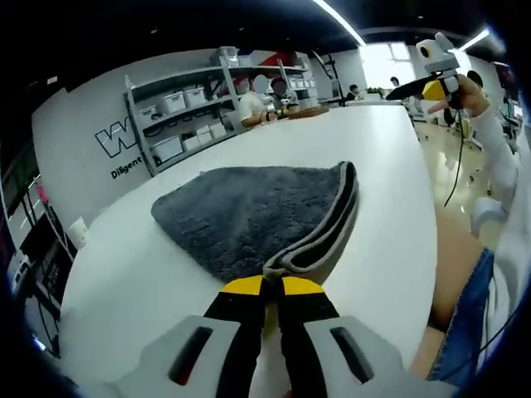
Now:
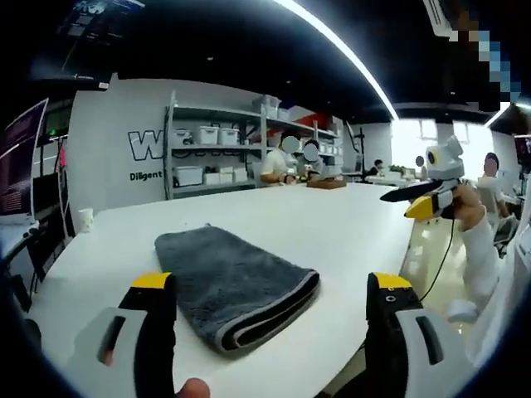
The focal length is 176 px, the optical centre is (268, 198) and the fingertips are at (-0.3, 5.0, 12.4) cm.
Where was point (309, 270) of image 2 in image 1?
[340, 164]
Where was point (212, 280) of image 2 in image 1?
[233, 214]
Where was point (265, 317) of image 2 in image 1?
[323, 232]
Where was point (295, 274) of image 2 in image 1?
[327, 176]
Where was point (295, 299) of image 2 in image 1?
[343, 203]
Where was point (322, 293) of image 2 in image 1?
[361, 194]
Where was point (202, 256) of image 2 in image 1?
[208, 200]
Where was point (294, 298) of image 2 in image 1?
[342, 201]
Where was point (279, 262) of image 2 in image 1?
[302, 172]
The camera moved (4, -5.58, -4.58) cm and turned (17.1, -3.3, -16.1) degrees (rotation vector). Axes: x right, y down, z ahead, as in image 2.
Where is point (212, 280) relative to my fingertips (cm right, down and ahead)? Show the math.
In image 1: (233, 214)
Lens distortion: too large to triangulate
Depth ~ 22.5 cm
Right of the camera ~ -8.0 cm
Down from the camera ~ 11.9 cm
Offset = (right, down, depth) - fingertips = (-8.0, 11.9, 22.5) - (-0.3, 5.0, 12.4) = (-7.7, 6.9, 10.1) cm
Between the fingers? no
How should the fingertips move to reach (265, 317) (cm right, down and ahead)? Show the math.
In image 1: (323, 232)
Lens distortion: significant, but it mostly cancels in the depth
Without the rotation = (323, 232) rotated by (-17.1, 3.3, 16.1) degrees = (321, 311)
Parallax in x = 321 - 265 = 56 px
Pixels from centre = 321 - 268 = 53 px
Depth = (focal length * move right - pixels from centre * move ahead) / parallax = (176 * 4 - 53 * (-4.58)) / 56 = (704 - (-242.74)) / 56 = 946.74 / 56 = 16.9 cm
Right of the camera ~ -0.3 cm
Down from the camera ~ 13.8 cm
Offset = (right, down, depth) - fingertips = (-0.3, 13.8, 16.9) - (-0.3, 5.0, 12.4) = (0.0, 8.8, 4.5) cm
Between the fingers? no
